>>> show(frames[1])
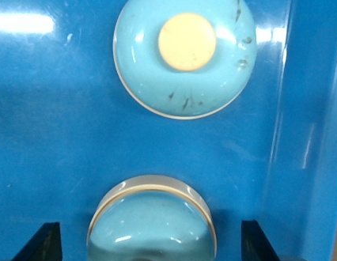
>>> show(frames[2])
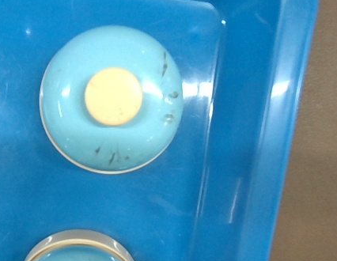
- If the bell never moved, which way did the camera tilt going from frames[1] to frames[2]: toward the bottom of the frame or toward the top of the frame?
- toward the top of the frame
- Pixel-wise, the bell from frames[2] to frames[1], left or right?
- right
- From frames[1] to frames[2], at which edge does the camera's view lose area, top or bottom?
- bottom
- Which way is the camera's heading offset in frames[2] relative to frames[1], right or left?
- right
